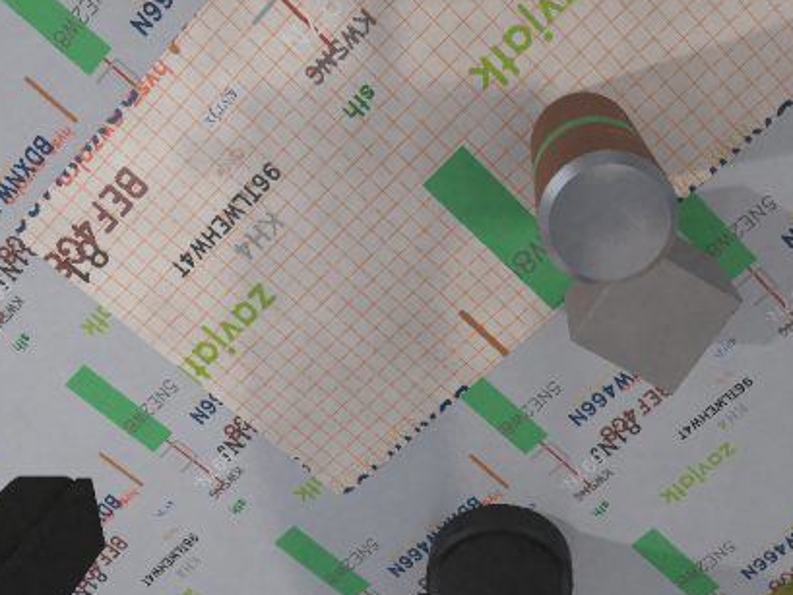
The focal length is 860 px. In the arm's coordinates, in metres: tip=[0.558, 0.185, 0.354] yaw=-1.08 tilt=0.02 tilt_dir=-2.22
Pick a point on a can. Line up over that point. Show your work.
Can: at (600, 192)
Spot straight below the gripper: (515, 82)
Error right in the image: about 0.029 m
Error up in the image: about -0.019 m
Image right, in the arm's axes = (cos(yaw), sin(yaw)) = (cos(-1.08), sin(-1.08)) = (0.471, -0.882)
Image up, in the arm's axes = (-sin(yaw), cos(yaw)) = (0.882, 0.471)
Move = error right * image right + error up * image up = 0.029 * (0.471, -0.882) + (-0.019) * (0.882, 0.471) = (-0.003, -0.035) m
Goal = tip + move = (0.558, 0.185) + (-0.003, -0.035) = (0.555, 0.150) m
Distance to move = sqrt((-0.003)^2 + (-0.035)^2) = 0.035 m
Lined up already (within 0.02 m)? 0.035 >= 0.02, so no
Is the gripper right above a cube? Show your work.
Cube: at (656, 316)
Spot straight below the gripper: (515, 82)
Error right in the image: about 0.065 m
Error up in the image: about -0.103 m
Image right, in the arm's axes = (cos(yaw), sin(yaw)) = (cos(-1.08), sin(-1.08)) = (0.471, -0.882)
Image up, in the arm's axes = (-sin(yaw), cos(yaw)) = (0.882, 0.471)
Move = error right * image right + error up * image up = 0.065 * (0.471, -0.882) + (-0.103) * (0.882, 0.471) = (-0.060, -0.106) m
Goal = tip + move = (0.558, 0.185) + (-0.060, -0.106) = (0.498, 0.079) m
Distance to move = sqrt((-0.060)^2 + (-0.106)^2) = 0.122 m
Lined up (within 0.02 m)? 0.122 >= 0.02, so no
